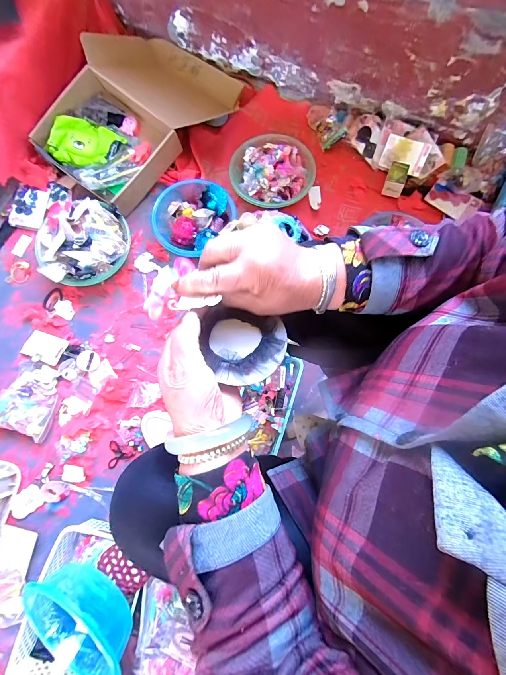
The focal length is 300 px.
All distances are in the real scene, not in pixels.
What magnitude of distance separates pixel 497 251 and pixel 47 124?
3.754 ft

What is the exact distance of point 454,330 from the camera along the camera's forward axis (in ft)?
0.750

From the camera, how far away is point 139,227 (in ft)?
2.891

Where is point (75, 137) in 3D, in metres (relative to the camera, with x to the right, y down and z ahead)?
(-0.513, -0.580, 0.868)

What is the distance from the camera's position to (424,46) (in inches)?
29.40

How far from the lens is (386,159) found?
904mm

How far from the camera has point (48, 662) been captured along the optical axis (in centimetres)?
60.8

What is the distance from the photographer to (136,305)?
821 mm

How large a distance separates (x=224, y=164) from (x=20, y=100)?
1.827 feet

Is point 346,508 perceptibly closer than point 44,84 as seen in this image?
Yes

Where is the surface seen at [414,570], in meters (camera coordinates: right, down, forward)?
(0.085, 0.122, 0.157)

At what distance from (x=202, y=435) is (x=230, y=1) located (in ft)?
3.810

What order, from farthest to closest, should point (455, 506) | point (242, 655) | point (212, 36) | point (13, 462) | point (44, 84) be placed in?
point (212, 36), point (44, 84), point (13, 462), point (242, 655), point (455, 506)

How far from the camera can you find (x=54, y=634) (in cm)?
60.7

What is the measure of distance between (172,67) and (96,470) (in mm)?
1232

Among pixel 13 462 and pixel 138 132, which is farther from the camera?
pixel 138 132

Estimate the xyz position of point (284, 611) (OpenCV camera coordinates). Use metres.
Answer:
(0.023, 0.205, 0.224)

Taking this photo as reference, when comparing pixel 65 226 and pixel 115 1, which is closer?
pixel 65 226

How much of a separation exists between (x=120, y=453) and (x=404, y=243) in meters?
0.747

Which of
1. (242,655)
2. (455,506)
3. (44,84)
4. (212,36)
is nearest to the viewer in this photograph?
(455,506)

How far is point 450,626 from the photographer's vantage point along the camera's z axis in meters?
0.130

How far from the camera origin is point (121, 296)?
828 millimetres

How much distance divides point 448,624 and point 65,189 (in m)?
1.166
